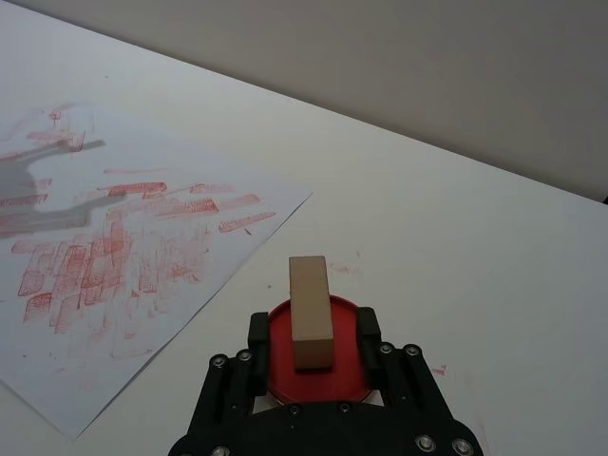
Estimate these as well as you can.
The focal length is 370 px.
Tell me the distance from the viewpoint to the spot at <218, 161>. 12.2 in
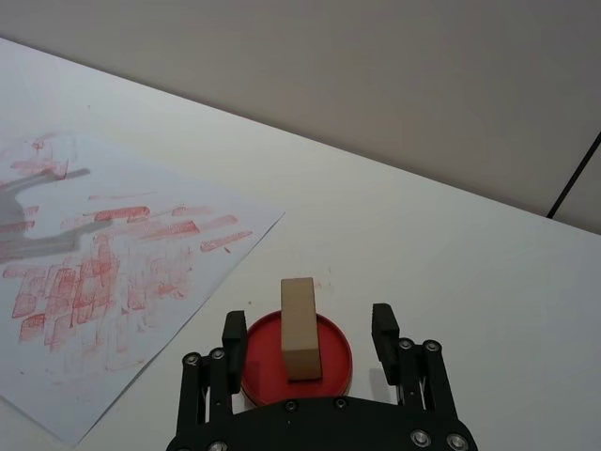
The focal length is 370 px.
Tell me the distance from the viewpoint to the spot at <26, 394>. 7.2 in
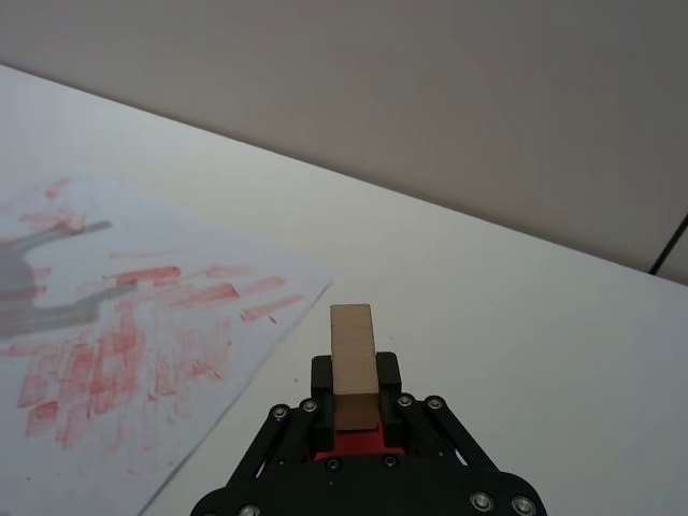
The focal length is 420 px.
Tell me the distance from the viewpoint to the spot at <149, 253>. 12.0 in
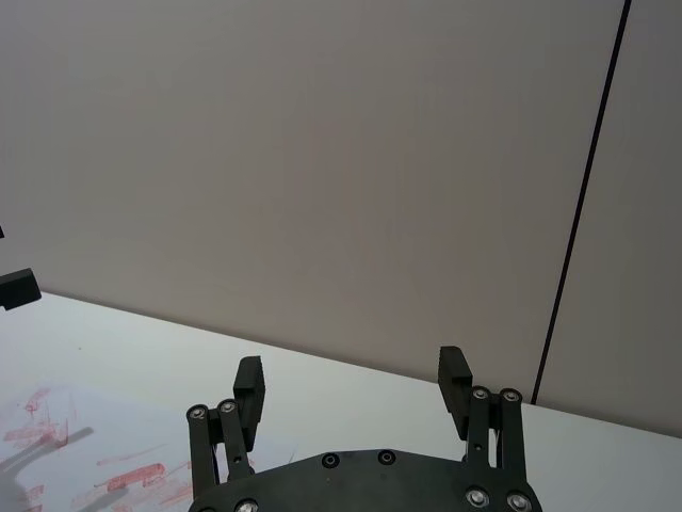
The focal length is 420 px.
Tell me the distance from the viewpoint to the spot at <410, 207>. 16.5 in
